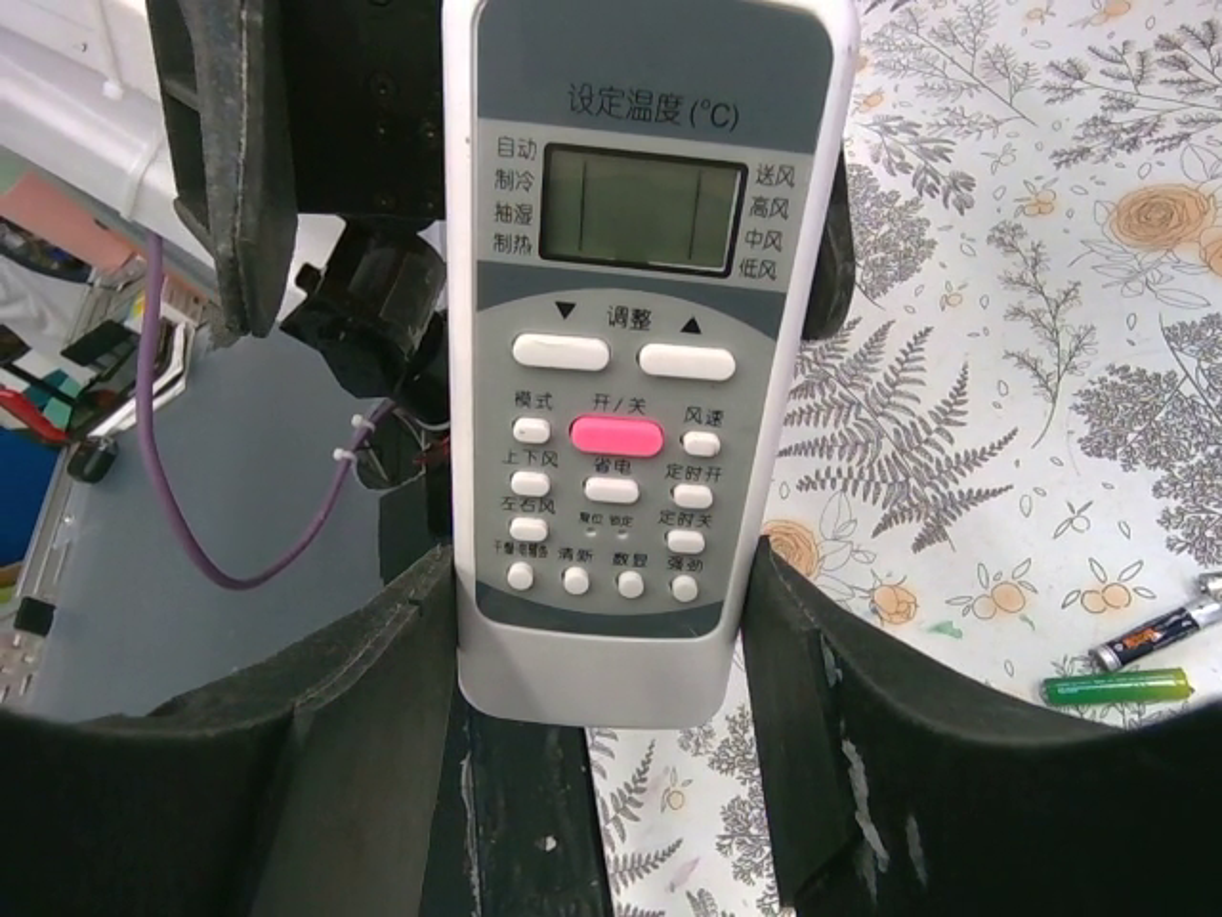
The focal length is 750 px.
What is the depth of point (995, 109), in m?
0.419
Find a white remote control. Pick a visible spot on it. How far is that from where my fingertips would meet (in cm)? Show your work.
Where the fingertips would meet: at (604, 563), depth ≈ 14.9 cm
White remote control: at (642, 148), depth ≈ 9.5 cm
Forward = object depth - fingertip depth = 9.5 - 14.9 = -5.4 cm
Right of the fingertips ≈ 0.5 cm
Down from the fingertips ≈ -6.0 cm
Total distance = √(forward² + right² + down²) = √((-5.4)² + 0.5² + (-6.0)²) = 8.1 cm
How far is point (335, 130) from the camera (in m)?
0.156
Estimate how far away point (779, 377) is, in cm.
11.0
